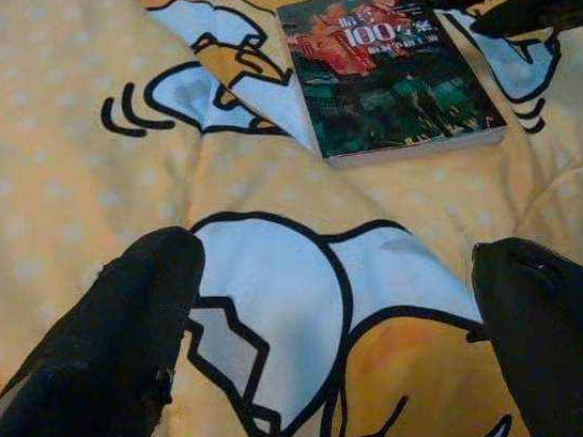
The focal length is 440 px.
Operator: The book @ [386, 68] — depth in meters?
Robot: Estimated at 0.36 metres.
Operator: The blanket @ [275, 315] — depth in meters?
Robot: Estimated at 0.22 metres.
Operator: Point [455, 133] — depth in meters?
Robot: Estimated at 0.31 metres.
Operator: Point [152, 156] — depth in meters?
Robot: Estimated at 0.26 metres.
